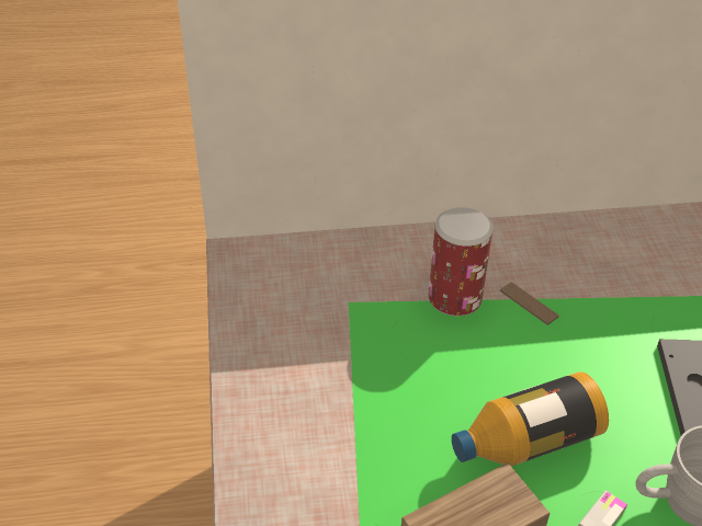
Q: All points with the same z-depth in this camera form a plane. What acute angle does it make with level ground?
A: 47 deg
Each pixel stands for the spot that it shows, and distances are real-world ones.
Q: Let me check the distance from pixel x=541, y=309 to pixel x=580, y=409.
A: 8.1 inches
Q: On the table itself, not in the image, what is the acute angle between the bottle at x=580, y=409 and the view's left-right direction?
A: 22 deg
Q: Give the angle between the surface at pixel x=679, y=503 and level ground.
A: 82 deg
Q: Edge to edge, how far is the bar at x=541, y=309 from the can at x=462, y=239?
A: 1.0 inches
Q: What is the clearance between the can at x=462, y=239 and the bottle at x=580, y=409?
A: 6.1 inches
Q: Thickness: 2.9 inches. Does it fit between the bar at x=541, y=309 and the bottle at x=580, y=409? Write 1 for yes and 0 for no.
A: 1
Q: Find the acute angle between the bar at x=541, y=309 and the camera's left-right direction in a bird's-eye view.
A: 49 deg
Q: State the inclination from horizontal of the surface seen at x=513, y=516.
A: 0 deg
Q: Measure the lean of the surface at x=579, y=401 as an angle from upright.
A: 66 deg
